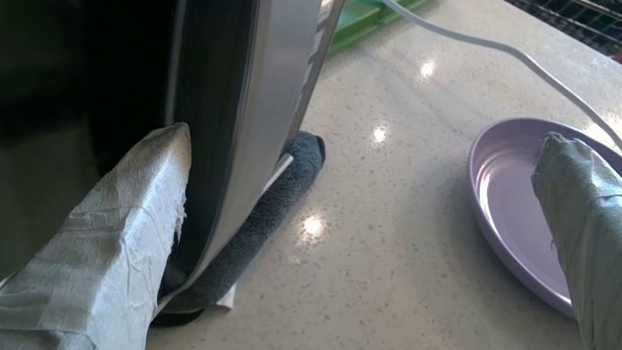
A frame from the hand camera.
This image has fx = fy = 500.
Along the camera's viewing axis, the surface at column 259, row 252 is 29.5 centimetres out.
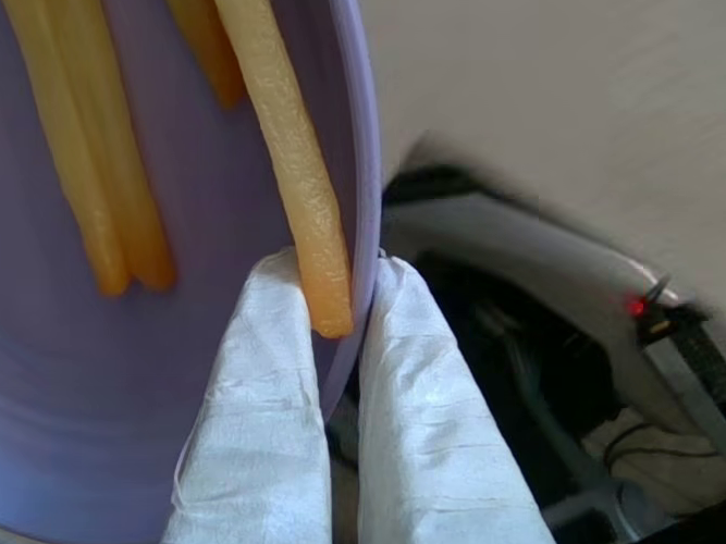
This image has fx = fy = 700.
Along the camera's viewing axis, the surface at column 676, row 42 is 22.7 centimetres out.
